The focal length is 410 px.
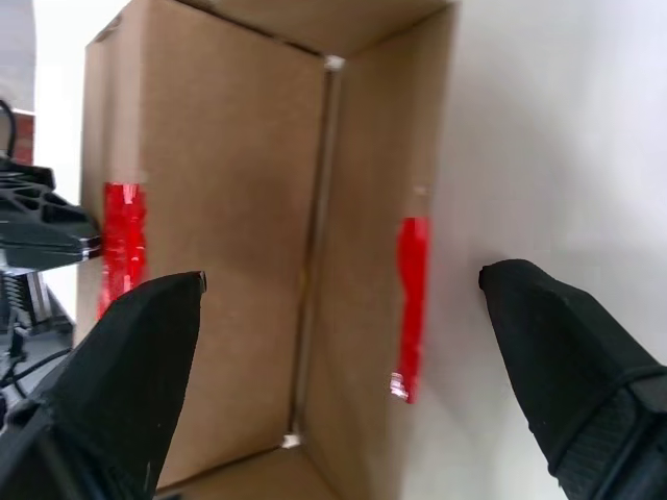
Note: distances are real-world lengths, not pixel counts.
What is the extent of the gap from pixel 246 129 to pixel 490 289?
82mm

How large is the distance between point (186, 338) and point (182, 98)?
6.4 centimetres

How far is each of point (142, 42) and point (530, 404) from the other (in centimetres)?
12.0

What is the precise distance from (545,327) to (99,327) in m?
0.08

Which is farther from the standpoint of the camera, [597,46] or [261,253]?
[261,253]

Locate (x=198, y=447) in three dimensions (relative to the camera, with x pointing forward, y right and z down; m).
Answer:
(0.135, -0.043, 0.067)

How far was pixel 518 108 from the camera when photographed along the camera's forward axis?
0.327 ft

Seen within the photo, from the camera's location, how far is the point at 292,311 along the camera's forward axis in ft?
0.48

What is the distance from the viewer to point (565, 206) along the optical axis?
0.314ft

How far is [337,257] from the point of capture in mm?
137

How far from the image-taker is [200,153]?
0.12 metres

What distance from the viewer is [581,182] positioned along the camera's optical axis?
9.4cm

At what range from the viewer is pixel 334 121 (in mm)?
139

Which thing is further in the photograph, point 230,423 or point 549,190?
point 230,423

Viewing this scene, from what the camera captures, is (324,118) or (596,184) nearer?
(596,184)

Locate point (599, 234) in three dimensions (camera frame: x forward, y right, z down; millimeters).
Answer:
(92, 62, -3)

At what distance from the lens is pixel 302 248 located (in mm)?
144

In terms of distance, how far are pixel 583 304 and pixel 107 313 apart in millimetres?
82

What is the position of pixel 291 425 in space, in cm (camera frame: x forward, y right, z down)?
(15.8, -1.4, 6.9)

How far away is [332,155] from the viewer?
139mm

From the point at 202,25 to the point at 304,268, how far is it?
0.265ft
